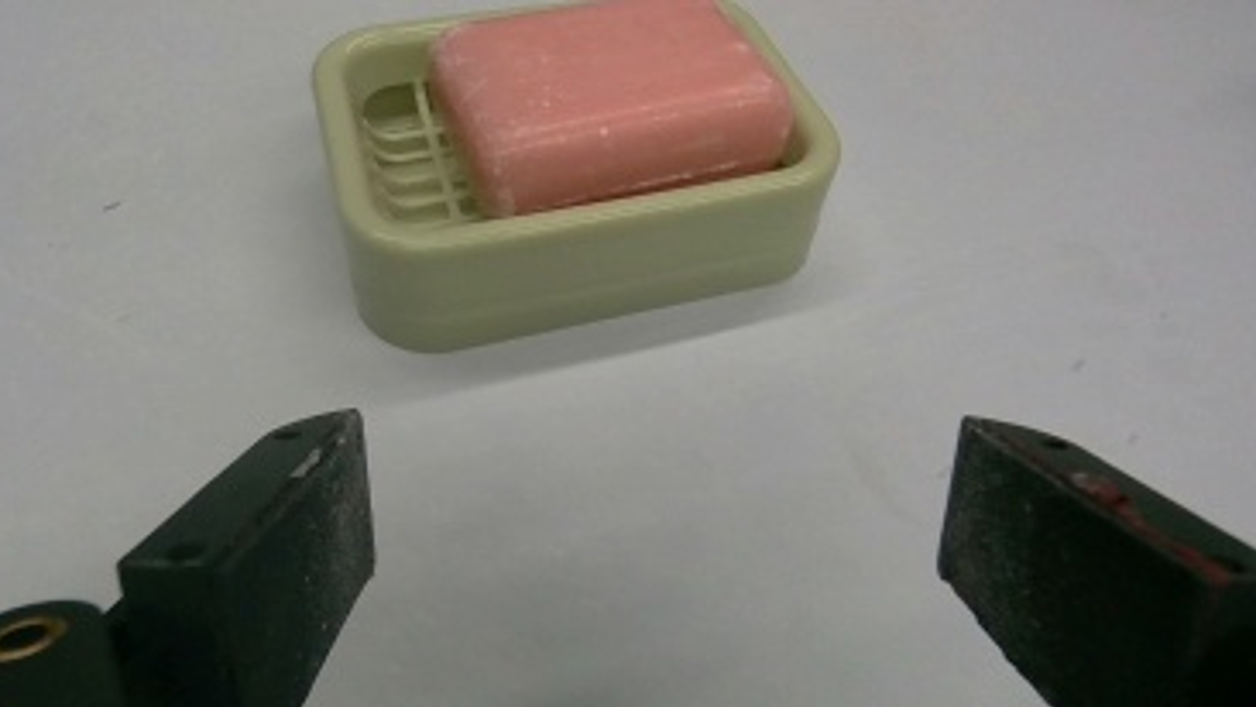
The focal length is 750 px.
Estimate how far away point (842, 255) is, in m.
0.207
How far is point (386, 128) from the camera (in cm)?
20.3
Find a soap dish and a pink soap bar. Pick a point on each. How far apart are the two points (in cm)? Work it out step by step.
Soap dish: at (468, 279), depth ≈ 16.5 cm
Pink soap bar: at (612, 97), depth ≈ 16.6 cm
Offset across the image ≈ 5.2 cm
Depth offset = 16.6 − 16.5 = 0.1 cm
Total distance = √(offset across the image² + depth offset²) = √(5.2² + 0.1²) = 5.2 cm
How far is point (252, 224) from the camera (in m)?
0.199
